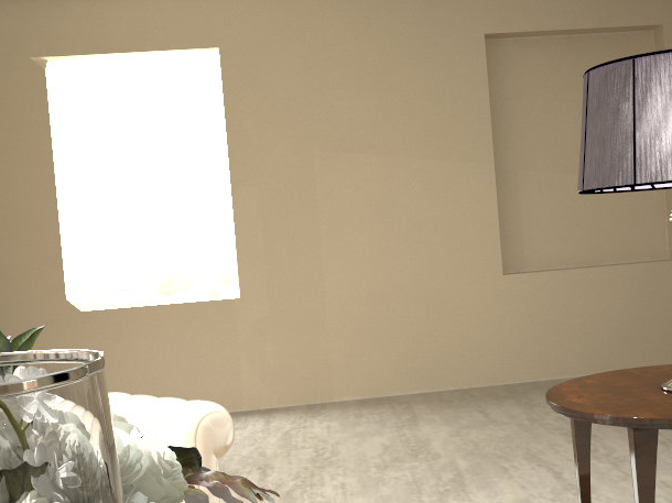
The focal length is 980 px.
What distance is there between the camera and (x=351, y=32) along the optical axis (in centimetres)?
530

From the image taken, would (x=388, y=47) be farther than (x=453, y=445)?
Yes

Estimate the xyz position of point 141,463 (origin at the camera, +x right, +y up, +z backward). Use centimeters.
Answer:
(-21, -23, -109)

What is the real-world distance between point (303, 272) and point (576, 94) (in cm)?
187

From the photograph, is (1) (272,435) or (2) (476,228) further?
(2) (476,228)

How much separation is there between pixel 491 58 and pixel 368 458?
8.58ft

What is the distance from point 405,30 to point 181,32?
3.93ft

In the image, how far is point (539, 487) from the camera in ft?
10.5

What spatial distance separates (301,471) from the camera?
3.76 m

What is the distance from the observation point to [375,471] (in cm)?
364

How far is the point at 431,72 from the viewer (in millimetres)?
5323

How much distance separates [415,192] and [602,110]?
3406 millimetres

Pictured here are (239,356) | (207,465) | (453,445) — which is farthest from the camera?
(239,356)

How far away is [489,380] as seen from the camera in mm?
5355

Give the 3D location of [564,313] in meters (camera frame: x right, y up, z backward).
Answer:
(1.28, -0.35, -5.37)

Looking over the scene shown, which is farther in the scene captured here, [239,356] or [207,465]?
[239,356]

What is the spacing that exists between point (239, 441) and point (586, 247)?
234cm

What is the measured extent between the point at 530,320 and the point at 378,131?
1344mm

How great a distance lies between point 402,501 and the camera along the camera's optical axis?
3.20 m

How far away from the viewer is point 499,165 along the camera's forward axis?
5.50 metres

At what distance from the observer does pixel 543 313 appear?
5.37 meters

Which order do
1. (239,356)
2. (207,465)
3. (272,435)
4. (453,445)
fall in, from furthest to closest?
(239,356) → (272,435) → (453,445) → (207,465)

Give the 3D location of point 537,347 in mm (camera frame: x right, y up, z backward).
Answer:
(1122, -535, -5370)
